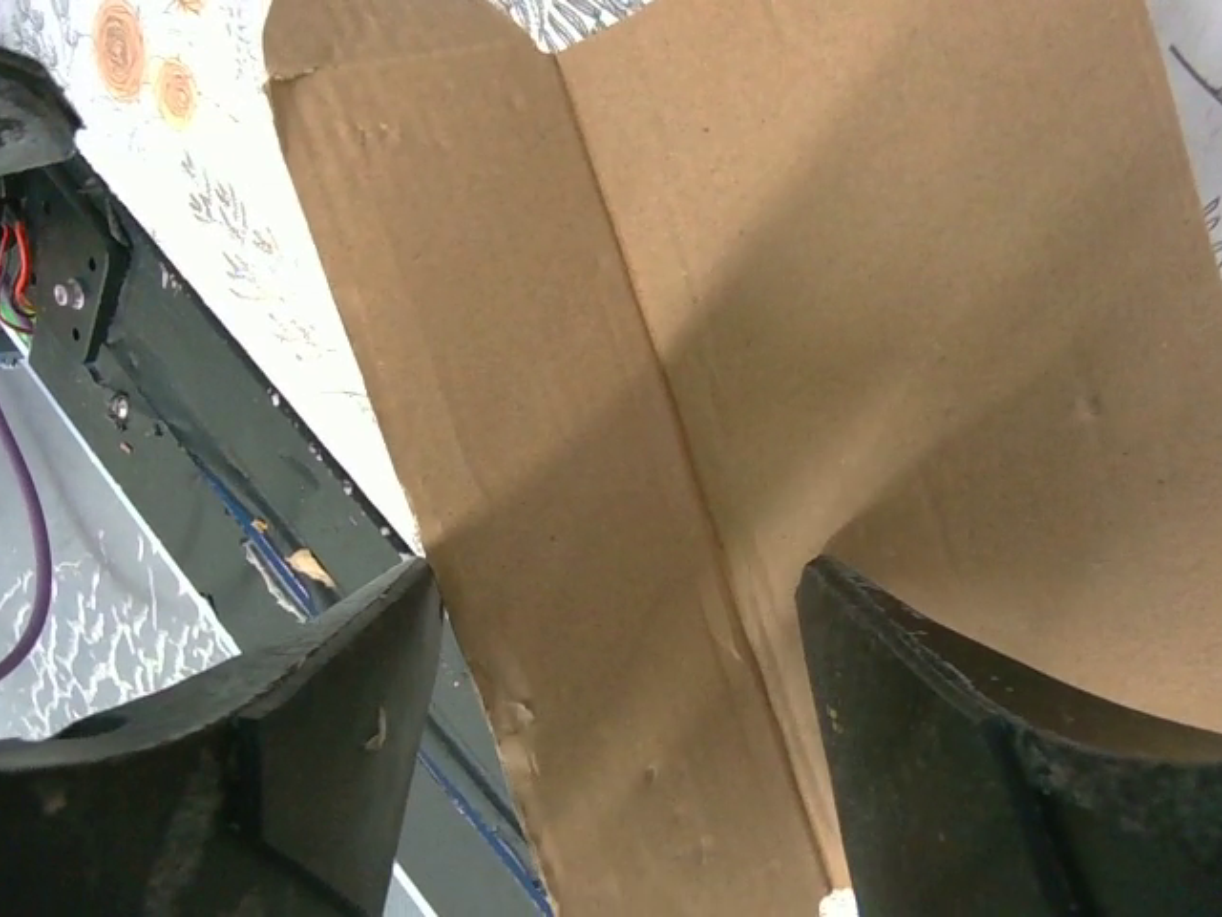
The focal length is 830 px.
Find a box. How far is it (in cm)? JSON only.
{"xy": [770, 268], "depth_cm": 14.8}
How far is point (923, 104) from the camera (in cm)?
13.4
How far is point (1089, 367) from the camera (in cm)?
12.9
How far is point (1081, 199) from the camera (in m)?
0.126
